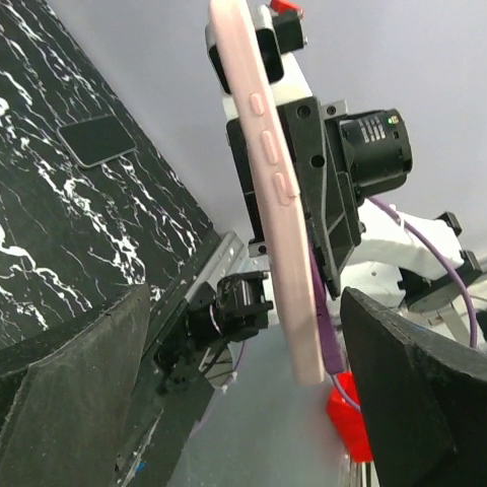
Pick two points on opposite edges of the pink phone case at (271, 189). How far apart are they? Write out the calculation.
Actual size ≈ 1.5 cm
Edges: (256, 193), (297, 184)
Size in pixels = sqrt((297 - 256)^2 + (193 - 184)^2) = 42 px
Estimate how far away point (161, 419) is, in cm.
51.3
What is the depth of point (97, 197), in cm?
59.2
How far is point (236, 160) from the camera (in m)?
0.254
